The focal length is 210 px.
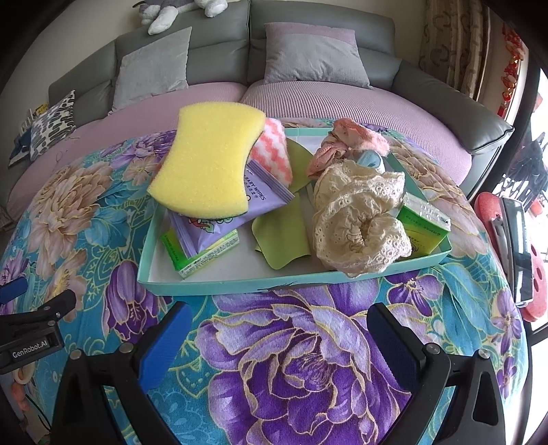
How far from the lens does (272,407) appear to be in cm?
11.7

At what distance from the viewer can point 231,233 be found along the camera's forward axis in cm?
17.7

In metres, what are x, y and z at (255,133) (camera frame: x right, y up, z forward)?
(-0.017, 0.082, 0.144)

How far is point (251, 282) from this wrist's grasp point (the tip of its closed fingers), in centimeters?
2.8

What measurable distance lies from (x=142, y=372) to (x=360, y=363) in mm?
146

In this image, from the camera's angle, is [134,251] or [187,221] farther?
[134,251]

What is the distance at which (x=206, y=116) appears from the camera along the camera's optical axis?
13.8 cm

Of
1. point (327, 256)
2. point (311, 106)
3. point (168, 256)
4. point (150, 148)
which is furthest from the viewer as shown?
point (311, 106)

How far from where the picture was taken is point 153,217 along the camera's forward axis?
18.4cm

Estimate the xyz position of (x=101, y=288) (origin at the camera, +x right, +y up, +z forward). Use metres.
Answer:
(-0.195, -0.052, 0.168)

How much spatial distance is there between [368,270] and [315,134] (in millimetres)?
241

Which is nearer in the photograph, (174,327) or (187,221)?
(174,327)

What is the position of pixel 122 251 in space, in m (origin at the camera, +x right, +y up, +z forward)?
(-0.179, -0.011, 0.195)

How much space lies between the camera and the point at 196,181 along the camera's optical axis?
13.1cm

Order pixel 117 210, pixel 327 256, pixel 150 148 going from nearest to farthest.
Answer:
pixel 327 256, pixel 117 210, pixel 150 148

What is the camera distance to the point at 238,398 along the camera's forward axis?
4.74 inches

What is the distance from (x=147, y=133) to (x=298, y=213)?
454 mm

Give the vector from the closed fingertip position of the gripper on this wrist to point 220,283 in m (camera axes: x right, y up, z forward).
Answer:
(-0.043, 0.006, 0.018)

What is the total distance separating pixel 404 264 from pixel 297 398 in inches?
5.34

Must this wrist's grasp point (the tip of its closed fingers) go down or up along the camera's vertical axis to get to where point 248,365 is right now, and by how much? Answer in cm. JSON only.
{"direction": "down", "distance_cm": 5.6}

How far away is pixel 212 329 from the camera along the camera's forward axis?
152 millimetres

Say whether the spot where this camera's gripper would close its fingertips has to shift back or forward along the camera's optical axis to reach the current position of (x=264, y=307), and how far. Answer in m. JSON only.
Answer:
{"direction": "forward", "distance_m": 0.036}

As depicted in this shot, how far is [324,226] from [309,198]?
6.1 centimetres

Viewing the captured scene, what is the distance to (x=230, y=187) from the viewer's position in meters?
0.134

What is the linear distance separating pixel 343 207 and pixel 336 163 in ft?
0.205

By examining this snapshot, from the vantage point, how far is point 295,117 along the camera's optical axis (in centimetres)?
42.3

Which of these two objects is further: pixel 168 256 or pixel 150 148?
pixel 150 148
